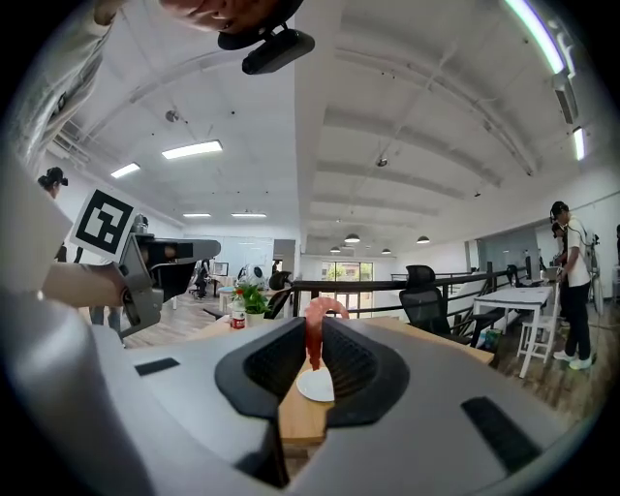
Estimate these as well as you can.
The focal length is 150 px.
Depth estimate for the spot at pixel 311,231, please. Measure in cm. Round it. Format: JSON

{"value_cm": 655}

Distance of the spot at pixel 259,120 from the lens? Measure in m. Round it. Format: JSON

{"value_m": 2.15}

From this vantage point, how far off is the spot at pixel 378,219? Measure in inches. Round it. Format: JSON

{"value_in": 241}

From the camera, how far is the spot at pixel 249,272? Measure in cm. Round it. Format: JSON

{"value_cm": 209}

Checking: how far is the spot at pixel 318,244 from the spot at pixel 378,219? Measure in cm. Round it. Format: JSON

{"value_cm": 301}

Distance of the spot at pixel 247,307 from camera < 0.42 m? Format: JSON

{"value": false}

